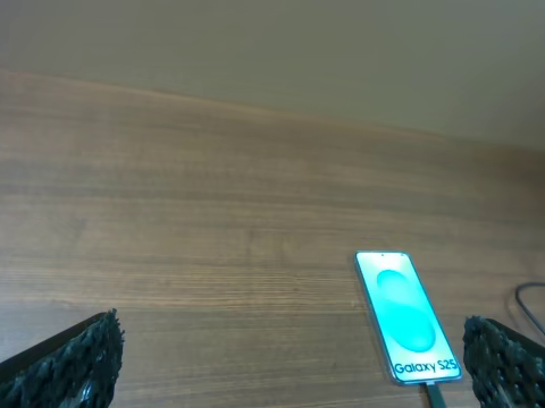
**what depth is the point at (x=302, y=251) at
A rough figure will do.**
About 41 centimeters from the camera.

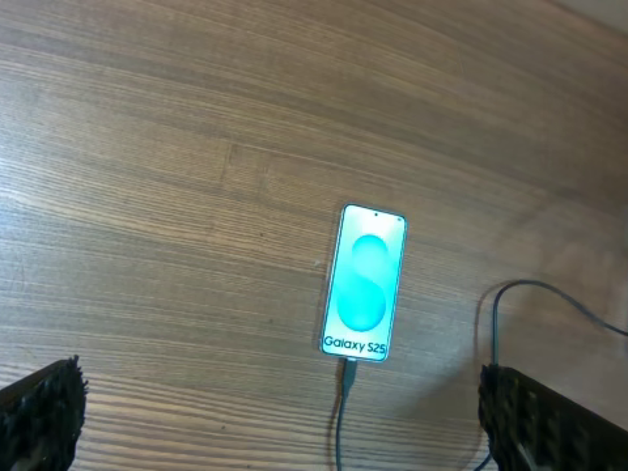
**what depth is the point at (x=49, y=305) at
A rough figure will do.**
About 33 centimeters from the camera.

